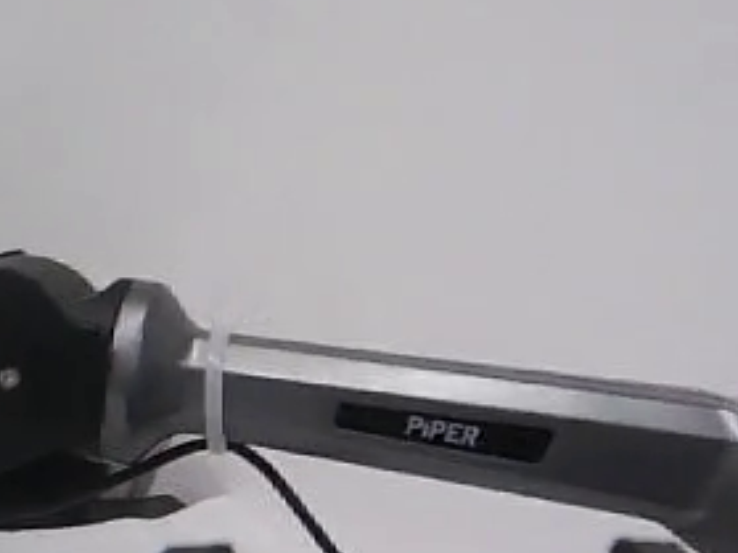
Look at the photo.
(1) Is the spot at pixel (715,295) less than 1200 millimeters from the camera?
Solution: yes
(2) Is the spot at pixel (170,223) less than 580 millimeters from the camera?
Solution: no
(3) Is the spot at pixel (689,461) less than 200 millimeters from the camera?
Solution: no
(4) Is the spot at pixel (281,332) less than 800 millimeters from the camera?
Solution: no
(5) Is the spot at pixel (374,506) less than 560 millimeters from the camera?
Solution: no
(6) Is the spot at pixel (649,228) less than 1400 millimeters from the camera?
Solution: yes
